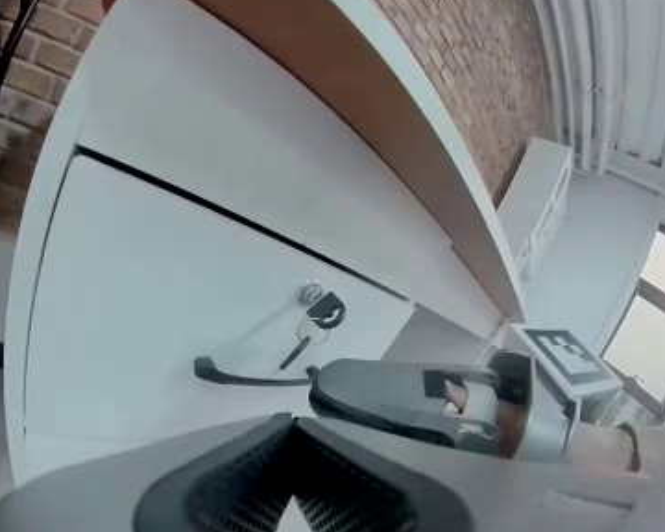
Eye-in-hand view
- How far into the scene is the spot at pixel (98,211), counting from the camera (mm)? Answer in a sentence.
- The range from the camera to the spot at pixel (98,211) is 96 mm.
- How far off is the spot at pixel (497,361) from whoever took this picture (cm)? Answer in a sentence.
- Measured from the camera, the spot at pixel (497,361) is 14.8 cm away.
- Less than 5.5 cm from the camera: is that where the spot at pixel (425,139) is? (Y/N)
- N
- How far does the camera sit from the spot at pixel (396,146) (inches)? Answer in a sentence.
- The estimated depth of the spot at pixel (396,146) from the camera is 6.3 in.
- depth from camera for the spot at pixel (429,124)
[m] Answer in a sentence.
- The spot at pixel (429,124) sits 0.117 m from the camera.
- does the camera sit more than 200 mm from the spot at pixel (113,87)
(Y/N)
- N
